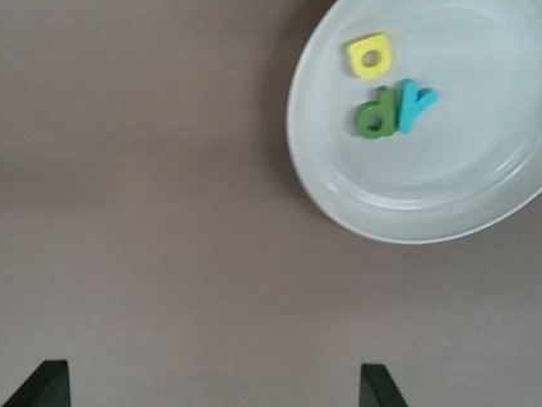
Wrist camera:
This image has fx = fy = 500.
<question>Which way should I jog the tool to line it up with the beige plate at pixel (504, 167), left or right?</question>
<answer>right</answer>
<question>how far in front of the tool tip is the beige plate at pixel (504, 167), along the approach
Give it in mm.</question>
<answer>approximately 187 mm</answer>
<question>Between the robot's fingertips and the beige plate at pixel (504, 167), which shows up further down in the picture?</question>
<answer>the robot's fingertips</answer>
